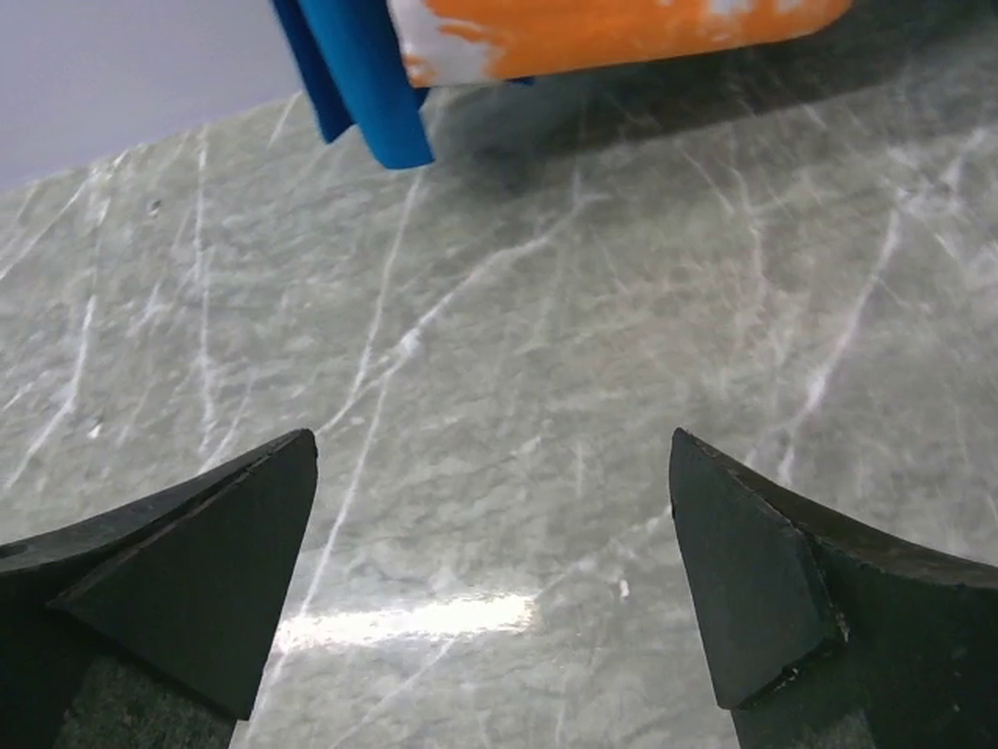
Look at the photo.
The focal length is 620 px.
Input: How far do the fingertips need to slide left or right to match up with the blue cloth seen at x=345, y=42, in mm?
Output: Left 74 millimetres
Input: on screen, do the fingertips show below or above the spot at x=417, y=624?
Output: Above
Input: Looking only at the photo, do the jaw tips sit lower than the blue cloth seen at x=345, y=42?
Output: Yes
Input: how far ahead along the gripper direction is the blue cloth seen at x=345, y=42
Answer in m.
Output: Roughly 0.216 metres
